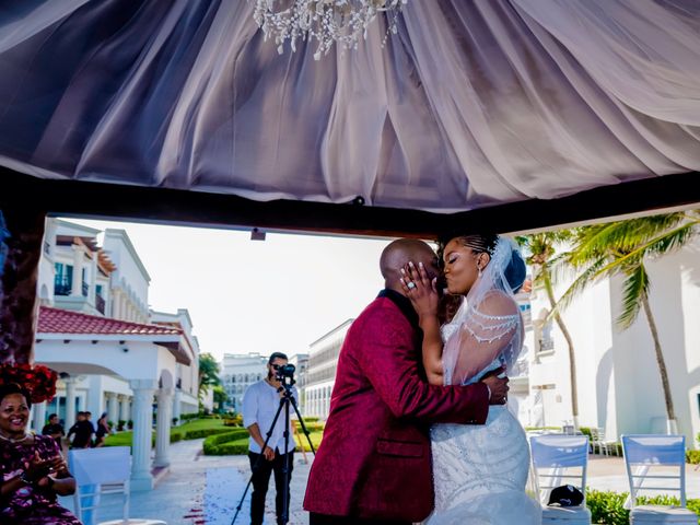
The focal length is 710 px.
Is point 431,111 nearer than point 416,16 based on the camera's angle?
No

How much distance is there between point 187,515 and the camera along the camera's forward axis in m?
9.59

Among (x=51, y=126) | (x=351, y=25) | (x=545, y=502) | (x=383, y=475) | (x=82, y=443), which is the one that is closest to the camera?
(x=383, y=475)

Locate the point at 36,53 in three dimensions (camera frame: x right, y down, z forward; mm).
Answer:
(-1506, -1007, 3404)

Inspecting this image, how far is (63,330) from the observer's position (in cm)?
1335

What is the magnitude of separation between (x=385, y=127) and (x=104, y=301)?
126 ft

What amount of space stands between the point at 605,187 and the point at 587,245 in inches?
402

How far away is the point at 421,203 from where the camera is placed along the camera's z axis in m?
5.01

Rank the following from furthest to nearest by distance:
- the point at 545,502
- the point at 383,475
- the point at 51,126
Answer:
the point at 545,502, the point at 51,126, the point at 383,475

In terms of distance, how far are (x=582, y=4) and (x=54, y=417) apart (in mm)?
15841

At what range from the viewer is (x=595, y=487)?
12664 millimetres

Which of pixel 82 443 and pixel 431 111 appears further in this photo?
pixel 82 443

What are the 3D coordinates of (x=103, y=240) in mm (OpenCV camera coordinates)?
(-15037, -1367, 43188)

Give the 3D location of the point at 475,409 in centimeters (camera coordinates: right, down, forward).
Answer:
(45, 53, 254)

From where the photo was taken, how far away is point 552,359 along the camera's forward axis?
2670 cm

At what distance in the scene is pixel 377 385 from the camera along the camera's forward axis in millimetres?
2527

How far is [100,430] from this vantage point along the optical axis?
1805 centimetres

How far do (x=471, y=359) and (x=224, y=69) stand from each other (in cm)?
207

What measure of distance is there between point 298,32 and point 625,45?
146cm

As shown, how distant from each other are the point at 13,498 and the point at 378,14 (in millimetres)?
3083

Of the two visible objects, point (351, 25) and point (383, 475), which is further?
point (351, 25)

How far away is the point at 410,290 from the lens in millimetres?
2717

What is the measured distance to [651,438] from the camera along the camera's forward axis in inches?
242
